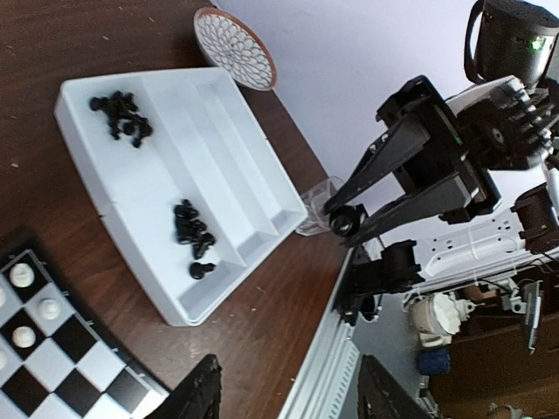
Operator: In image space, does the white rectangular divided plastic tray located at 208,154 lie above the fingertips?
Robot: Yes
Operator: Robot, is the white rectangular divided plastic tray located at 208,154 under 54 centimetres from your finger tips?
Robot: Yes
